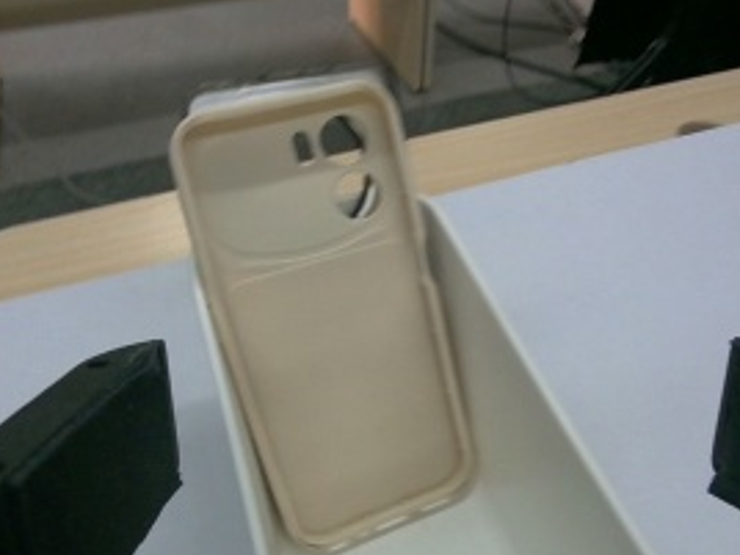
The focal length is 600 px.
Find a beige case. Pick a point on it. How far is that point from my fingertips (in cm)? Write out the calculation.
Where the fingertips would meet: at (447, 360), depth ≈ 11.4 cm
Beige case: at (285, 156), depth ≈ 21.9 cm
Forward = object depth - fingertip depth = 21.9 - 11.4 = 10.5 cm
Right of the fingertips ≈ -5.0 cm
Down from the fingertips ≈ -6.8 cm
Distance = sqrt(forward^2 + right^2 + down^2) = sqrt(10.5^2 + (-5.0)^2 + (-6.8)^2) = 13.5 cm
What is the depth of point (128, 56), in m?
1.907
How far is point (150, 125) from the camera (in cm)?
165.4
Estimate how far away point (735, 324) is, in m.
0.328
